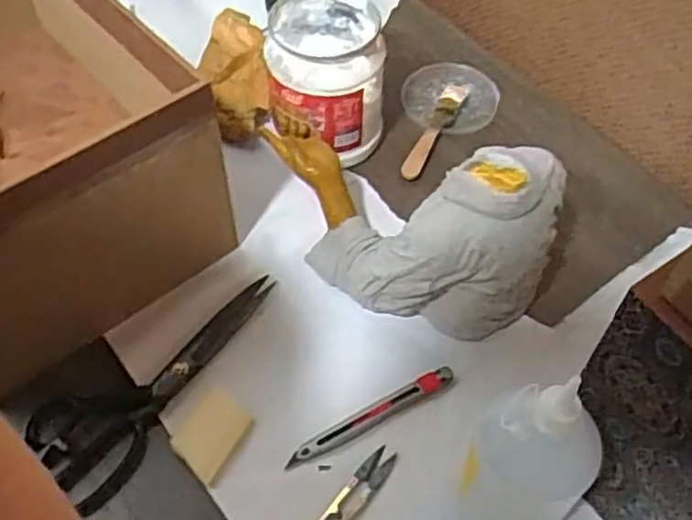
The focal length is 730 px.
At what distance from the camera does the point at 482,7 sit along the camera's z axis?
0.848 meters

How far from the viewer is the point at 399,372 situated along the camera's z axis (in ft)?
1.994

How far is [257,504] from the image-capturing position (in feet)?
1.803

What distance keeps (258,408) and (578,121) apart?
0.472 meters

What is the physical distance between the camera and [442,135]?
29.88 inches

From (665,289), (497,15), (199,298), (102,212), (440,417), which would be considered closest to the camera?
(665,289)

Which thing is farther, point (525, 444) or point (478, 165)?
point (478, 165)

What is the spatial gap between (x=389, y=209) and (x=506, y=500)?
321 millimetres

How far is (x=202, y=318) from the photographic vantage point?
635mm

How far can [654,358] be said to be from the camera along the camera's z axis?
40.7 cm

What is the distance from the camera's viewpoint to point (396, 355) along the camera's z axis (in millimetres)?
619

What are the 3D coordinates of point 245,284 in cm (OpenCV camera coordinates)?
(-9.0, 2.2, 66.0)

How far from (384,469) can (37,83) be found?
1.609 feet

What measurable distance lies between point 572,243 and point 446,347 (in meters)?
0.178

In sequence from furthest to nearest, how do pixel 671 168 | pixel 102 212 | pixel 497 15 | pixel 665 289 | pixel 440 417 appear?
pixel 497 15 > pixel 671 168 > pixel 440 417 > pixel 102 212 > pixel 665 289

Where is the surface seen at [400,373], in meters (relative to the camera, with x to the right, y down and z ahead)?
(0.045, 0.094, 0.607)

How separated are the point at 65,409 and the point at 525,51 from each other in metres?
0.610

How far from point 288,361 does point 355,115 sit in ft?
0.768

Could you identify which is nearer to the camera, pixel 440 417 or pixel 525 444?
pixel 525 444

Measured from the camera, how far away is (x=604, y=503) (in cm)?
52.9

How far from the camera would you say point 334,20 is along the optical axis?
2.295 feet

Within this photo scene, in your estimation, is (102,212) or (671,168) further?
(671,168)

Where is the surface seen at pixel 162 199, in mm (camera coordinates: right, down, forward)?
(-139, -46, 556)
